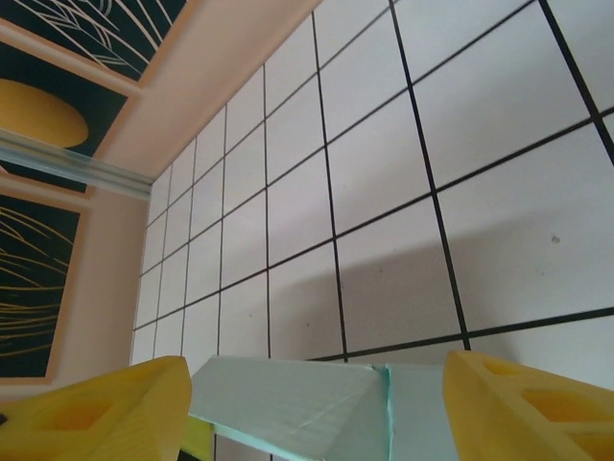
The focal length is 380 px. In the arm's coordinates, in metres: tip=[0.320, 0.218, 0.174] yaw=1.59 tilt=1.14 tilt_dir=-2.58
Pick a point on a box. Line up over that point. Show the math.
Box: at (289, 408)
Spot straight below the gripper: (557, 386)
Gap right in the picture ≈ -0.060 m
Gap up in the picture ≈ -0.008 m
Picture right, in the arm's axes = (cos(yaw), sin(yaw)) = (cos(1.59), sin(1.59)) = (-0.019, 1.000)
Picture up, in the arm's axes = (-sin(yaw), cos(yaw)) = (-1.000, -0.019)
Move = gap right × picture right + gap up × picture up = -0.060 × (-0.019, 1.000) + (-0.008) × (-1.000, -0.019) = (0.009, -0.060) m
Goal = tip + move = (0.320, 0.218) + (0.009, -0.060) = (0.329, 0.158) m
Distance to move = √(0.009² + (-0.060)²) = 0.061 m
Lined up before the move (within 0.02 m)? 0.061 ≥ 0.02, so no
